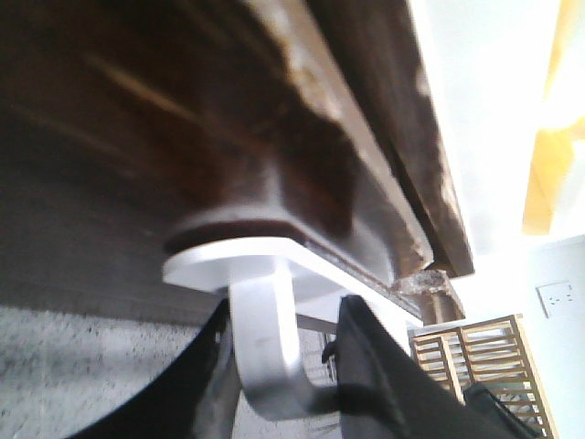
shallower of pixel (x=225, y=276) and pixel (x=307, y=48):
Pixel (x=307, y=48).
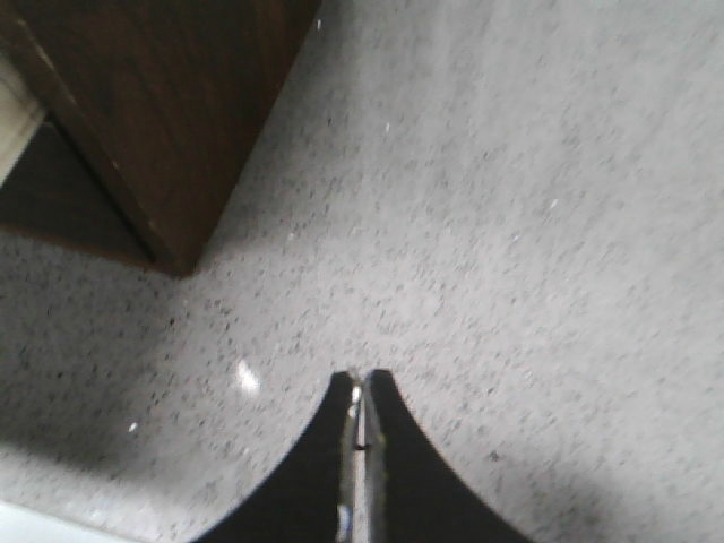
shallower of pixel (x=325, y=128) and pixel (x=419, y=281):
Pixel (x=419, y=281).
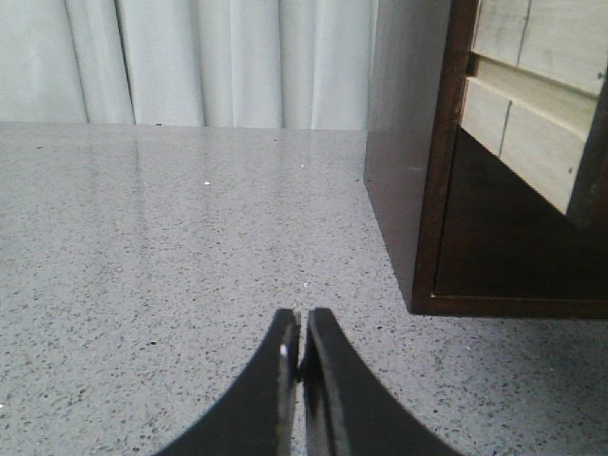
shallower of pixel (x=318, y=22) and pixel (x=511, y=86):
Pixel (x=511, y=86).
